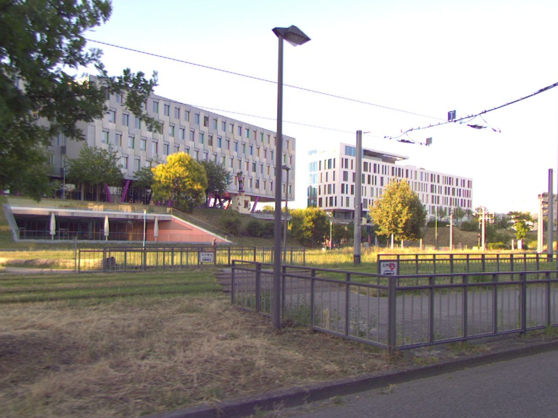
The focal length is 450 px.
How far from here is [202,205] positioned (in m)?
75.3

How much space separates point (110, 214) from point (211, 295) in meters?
56.3

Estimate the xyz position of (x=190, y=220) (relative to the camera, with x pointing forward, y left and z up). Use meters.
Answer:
(66.60, 13.32, -1.68)

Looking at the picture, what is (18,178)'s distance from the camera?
5483 mm

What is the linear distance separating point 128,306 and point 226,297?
2.16 metres

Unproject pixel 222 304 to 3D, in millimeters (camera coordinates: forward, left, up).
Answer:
(8077, 1048, -1673)

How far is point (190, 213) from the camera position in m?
70.1

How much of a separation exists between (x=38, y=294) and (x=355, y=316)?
19.9 feet

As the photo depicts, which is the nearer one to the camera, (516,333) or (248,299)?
(516,333)

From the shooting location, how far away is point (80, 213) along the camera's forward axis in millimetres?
58131

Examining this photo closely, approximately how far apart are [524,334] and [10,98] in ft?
24.4

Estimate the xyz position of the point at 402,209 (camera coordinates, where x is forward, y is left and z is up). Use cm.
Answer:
(6155, -1594, -10)

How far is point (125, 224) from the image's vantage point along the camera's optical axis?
6372 cm

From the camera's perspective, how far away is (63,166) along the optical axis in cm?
6388

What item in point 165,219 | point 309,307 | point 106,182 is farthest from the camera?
point 106,182

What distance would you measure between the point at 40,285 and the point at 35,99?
610cm

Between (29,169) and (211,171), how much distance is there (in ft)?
240

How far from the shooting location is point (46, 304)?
7.53m

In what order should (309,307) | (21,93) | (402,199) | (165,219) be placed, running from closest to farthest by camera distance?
(21,93) < (309,307) < (402,199) < (165,219)

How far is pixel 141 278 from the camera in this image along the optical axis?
38.2ft

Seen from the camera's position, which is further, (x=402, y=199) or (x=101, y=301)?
(x=402, y=199)

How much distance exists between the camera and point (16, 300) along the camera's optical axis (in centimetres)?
765

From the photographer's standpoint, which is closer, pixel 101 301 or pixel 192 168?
pixel 101 301
